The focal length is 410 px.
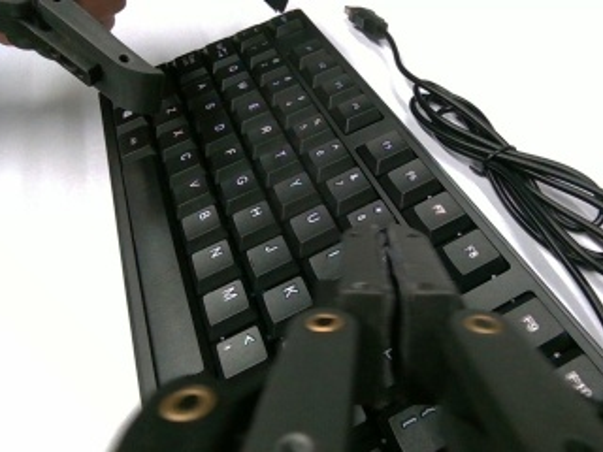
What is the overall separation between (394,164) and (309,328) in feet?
0.356

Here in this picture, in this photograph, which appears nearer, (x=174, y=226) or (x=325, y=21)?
(x=174, y=226)

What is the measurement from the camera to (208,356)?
0.441ft

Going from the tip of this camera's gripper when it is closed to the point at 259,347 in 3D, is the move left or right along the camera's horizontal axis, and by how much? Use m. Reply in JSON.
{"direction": "left", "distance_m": 0.032}

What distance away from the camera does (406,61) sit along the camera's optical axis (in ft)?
0.753

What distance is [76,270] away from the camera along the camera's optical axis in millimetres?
190

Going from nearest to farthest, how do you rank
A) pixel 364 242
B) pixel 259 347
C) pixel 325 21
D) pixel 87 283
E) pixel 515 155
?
pixel 364 242 → pixel 259 347 → pixel 515 155 → pixel 87 283 → pixel 325 21

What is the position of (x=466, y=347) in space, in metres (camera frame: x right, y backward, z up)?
(0.025, -0.059, -0.018)

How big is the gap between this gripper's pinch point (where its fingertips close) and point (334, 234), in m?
0.036

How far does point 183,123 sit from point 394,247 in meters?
0.152

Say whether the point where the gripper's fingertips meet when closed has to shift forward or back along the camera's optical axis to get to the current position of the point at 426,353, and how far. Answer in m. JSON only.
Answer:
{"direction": "back", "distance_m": 0.040}

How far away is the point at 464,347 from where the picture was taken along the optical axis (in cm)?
6.0

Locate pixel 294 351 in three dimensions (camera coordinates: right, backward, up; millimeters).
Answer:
(-1, -61, -19)

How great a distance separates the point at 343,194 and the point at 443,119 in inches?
2.57

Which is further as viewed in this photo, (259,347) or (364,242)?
(259,347)

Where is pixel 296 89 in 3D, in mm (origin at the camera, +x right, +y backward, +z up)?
(-2, -199, 66)

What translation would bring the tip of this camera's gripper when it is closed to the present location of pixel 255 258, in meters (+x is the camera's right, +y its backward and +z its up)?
(-0.035, -0.037, -0.005)

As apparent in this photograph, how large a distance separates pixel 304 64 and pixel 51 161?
0.150 metres

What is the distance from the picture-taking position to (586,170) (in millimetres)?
162

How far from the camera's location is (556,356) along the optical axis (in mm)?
108

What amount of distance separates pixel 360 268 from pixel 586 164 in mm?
144

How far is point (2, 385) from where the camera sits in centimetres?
16.4

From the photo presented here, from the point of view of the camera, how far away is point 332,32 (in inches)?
10.29

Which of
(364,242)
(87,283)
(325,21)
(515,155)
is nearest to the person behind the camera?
(364,242)

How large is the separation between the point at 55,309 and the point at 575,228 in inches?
8.29

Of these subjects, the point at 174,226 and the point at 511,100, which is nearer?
the point at 174,226

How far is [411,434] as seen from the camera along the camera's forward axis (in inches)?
4.09
